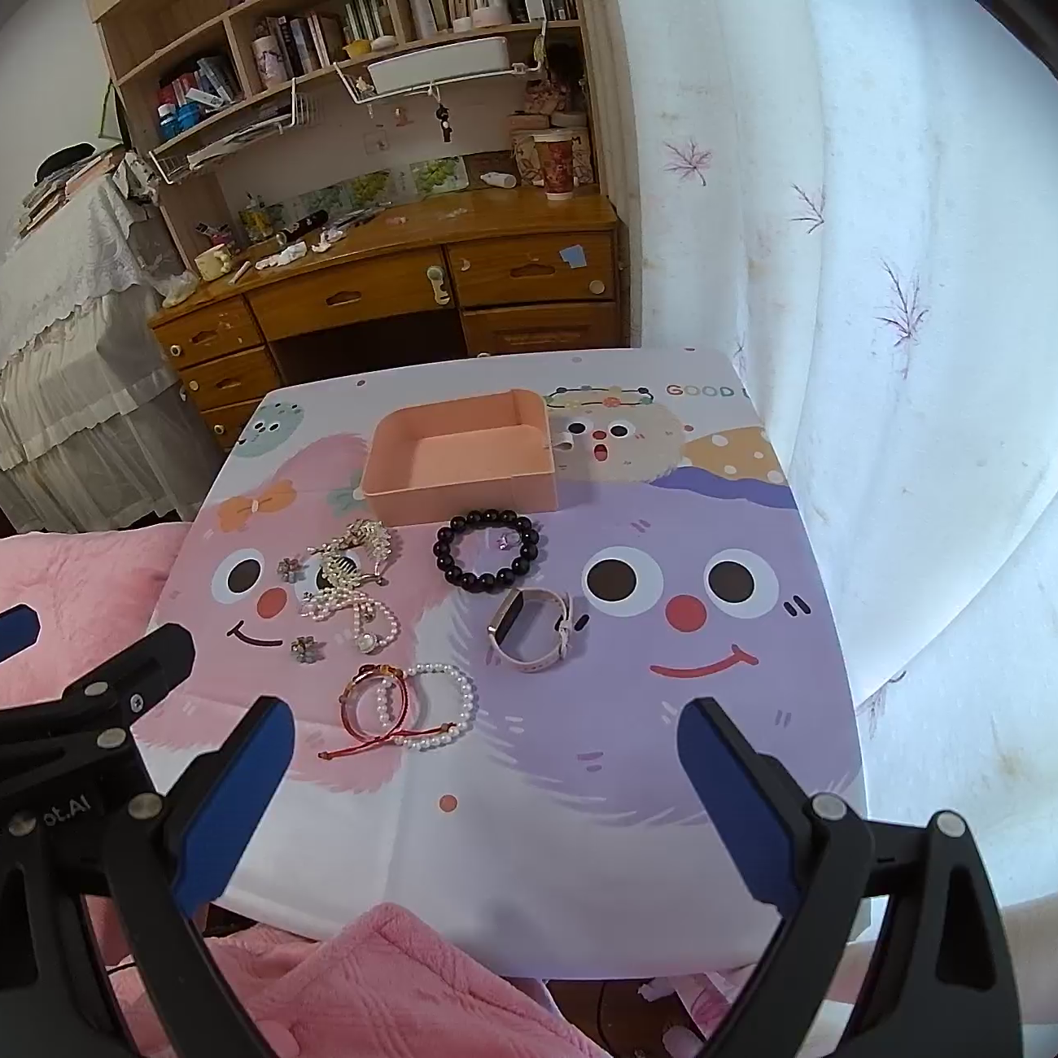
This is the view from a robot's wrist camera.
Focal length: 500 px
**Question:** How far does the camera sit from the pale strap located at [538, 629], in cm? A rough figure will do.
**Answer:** 38 centimetres

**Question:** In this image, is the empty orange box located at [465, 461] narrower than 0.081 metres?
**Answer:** no

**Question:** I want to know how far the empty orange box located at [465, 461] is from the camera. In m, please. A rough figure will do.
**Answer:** 0.50 metres

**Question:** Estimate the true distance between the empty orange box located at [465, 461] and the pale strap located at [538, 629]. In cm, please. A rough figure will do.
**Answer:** 21 centimetres

